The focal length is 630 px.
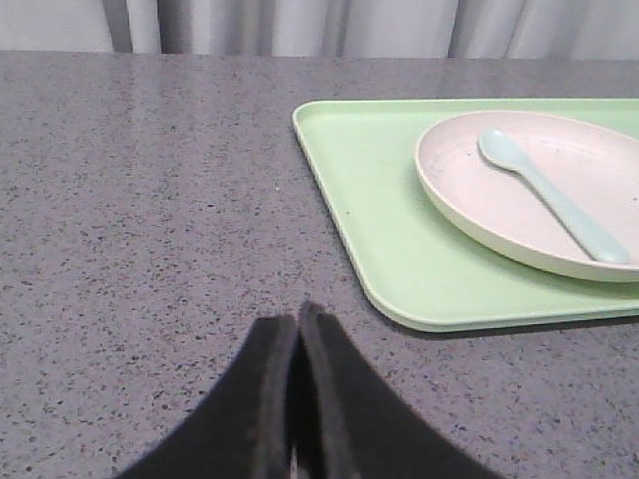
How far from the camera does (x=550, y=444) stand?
0.29 meters

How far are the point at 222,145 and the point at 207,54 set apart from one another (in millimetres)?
189

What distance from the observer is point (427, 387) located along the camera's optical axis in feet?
1.00

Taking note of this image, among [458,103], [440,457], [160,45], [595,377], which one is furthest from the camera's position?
[160,45]

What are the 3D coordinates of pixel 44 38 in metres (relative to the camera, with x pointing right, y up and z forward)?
(-0.259, 0.190, 0.584)

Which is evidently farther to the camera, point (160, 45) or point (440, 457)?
point (160, 45)

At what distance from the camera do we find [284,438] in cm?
8.6

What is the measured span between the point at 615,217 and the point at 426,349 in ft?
0.63

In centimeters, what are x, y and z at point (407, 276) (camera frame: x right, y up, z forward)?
(5.0, -2.1, 36.8)

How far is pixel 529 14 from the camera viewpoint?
0.68 m

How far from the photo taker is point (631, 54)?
2.458 feet

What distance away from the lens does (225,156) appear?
46.2cm

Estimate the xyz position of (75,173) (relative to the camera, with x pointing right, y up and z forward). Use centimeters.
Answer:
(-16.5, 4.4, 42.2)

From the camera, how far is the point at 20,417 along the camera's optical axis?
0.874 ft

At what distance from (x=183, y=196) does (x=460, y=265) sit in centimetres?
18.1

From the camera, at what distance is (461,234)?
0.41 m

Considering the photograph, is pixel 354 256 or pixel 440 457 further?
pixel 354 256

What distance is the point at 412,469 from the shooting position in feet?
0.23

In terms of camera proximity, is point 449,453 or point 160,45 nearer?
point 449,453

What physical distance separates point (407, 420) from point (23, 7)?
0.60 meters

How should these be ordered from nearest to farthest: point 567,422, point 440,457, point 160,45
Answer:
point 440,457 → point 567,422 → point 160,45

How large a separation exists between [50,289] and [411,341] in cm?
18.9

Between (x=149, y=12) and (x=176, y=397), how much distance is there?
436 millimetres
